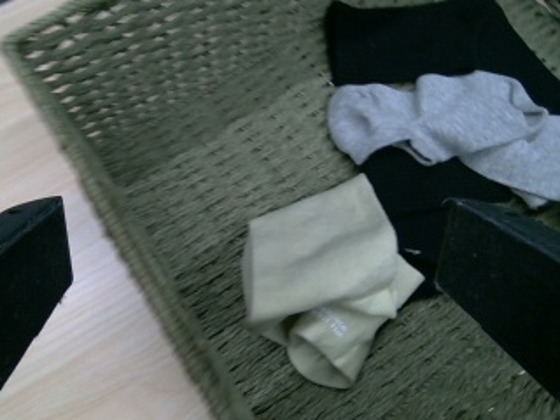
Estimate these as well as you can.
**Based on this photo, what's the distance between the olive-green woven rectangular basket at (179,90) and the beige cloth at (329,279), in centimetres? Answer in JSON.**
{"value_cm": 17.3}

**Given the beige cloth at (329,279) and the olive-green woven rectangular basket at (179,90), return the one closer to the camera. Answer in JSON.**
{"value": "beige cloth"}

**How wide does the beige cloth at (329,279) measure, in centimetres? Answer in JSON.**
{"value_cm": 9.3}

